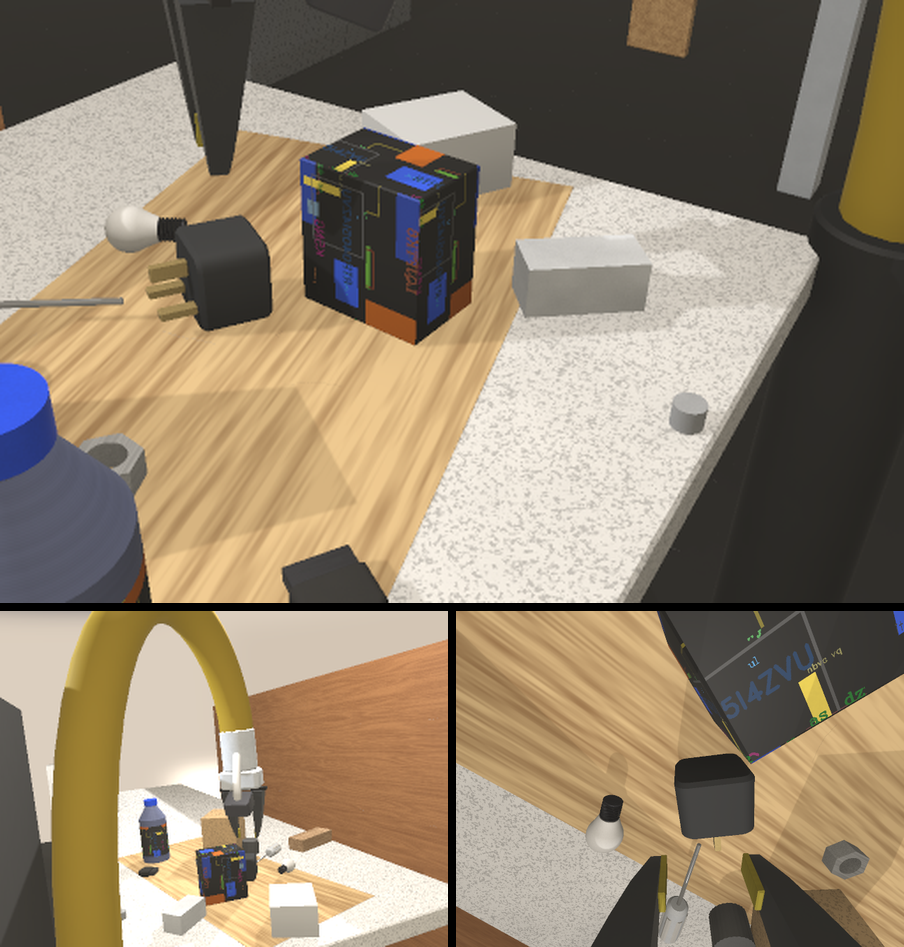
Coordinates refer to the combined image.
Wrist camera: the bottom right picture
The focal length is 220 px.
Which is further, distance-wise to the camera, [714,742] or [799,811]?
[799,811]

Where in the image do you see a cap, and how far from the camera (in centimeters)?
(730, 927), 18.9 centimeters

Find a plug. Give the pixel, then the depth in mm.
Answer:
(714, 796), 112 mm

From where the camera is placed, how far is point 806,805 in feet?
0.542

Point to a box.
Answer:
[783, 667]

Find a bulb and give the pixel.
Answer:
(607, 827)

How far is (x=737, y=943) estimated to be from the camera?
0.608ft

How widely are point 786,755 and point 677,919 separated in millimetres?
160

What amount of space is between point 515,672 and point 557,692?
25mm

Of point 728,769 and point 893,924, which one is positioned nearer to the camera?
point 728,769

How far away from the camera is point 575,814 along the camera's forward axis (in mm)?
168

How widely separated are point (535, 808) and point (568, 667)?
0.106 m

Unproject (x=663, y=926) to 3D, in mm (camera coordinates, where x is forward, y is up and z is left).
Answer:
(197, -133, 15)

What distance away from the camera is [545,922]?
221mm

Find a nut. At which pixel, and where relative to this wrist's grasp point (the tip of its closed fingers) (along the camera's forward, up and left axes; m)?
[841,853], offset (0.086, -0.027, -0.116)

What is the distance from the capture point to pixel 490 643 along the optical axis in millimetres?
123

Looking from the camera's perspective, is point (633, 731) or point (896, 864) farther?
point (896, 864)

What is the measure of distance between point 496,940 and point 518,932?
281mm

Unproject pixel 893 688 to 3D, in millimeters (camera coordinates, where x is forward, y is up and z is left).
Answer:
(132, 54, -129)

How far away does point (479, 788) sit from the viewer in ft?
0.524

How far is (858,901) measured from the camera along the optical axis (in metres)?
0.208

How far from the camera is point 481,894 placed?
0.672 feet

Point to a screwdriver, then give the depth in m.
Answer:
(676, 909), 0.189 m
